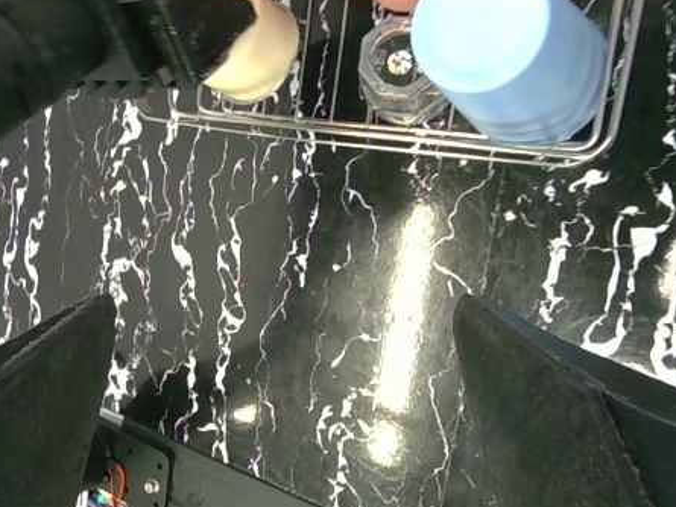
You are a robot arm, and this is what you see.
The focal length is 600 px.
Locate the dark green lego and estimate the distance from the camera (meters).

Not in the image.

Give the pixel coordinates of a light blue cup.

(505,37)

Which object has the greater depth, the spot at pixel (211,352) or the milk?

Milk not found.

